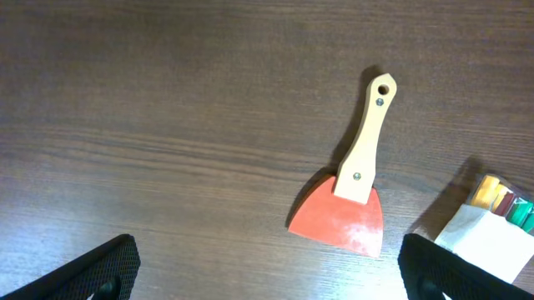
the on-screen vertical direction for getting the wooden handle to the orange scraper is down
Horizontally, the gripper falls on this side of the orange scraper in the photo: left
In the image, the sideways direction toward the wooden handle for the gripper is right.
